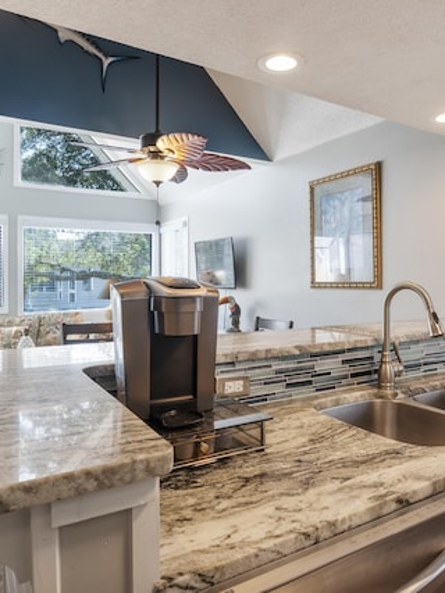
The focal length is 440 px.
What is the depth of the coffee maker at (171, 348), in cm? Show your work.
Endpoints: (149, 278), (149, 420)
True size ~ 32.9 cm
Apparent size = 420 - 278 = 142 px
Depth = focal length * true size / apparent size = 440 * 32.9 / 142 = 101.9 cm
